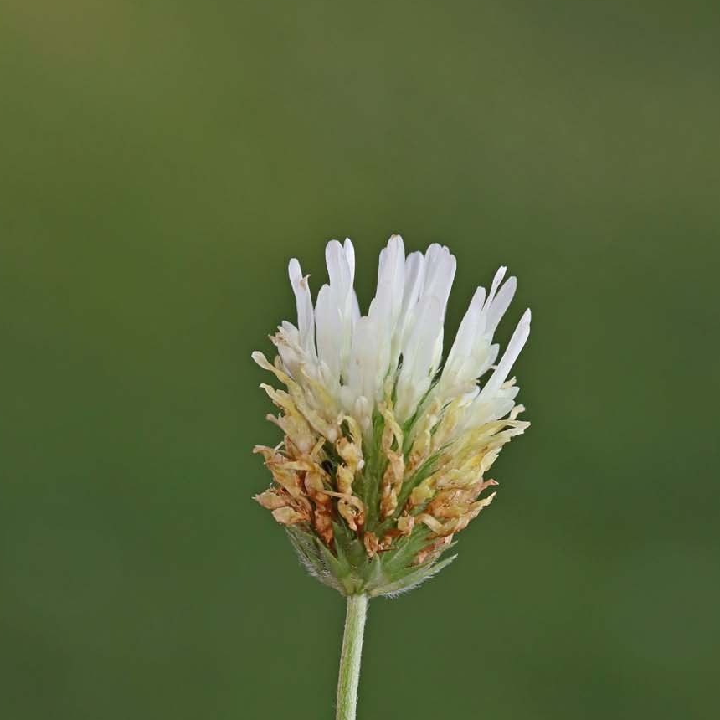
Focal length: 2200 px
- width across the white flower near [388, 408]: 0.02 metres
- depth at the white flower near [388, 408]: 0.15 metres
